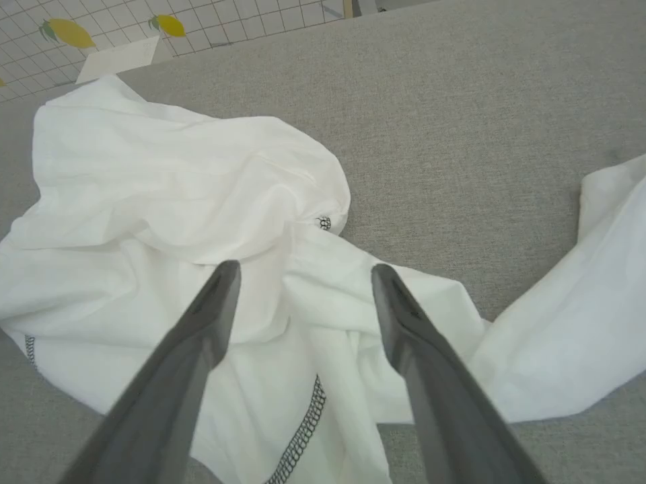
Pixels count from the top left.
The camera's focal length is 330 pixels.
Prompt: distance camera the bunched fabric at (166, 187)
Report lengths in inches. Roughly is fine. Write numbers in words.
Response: Nine inches.

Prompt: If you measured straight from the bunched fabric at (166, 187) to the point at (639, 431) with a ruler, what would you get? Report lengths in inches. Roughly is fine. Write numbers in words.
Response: Twelve inches.

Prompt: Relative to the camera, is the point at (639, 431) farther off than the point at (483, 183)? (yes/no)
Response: No.

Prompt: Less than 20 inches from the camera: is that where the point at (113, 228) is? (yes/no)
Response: Yes.

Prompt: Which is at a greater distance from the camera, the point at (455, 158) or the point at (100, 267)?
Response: The point at (455, 158).

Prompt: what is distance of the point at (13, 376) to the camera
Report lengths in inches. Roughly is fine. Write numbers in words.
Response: Eight inches.

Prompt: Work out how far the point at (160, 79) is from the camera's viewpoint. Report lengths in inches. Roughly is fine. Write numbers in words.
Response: Thirteen inches.

